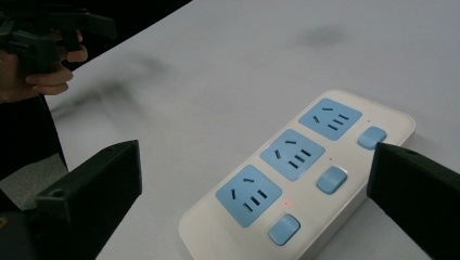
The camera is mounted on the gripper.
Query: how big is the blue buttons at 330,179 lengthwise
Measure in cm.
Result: 1.8 centimetres.
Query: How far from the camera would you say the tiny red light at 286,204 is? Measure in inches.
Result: 5.6 inches.
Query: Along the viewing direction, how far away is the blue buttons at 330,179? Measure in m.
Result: 0.144 metres.
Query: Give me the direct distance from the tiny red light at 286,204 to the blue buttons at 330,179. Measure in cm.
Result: 3.1 centimetres.
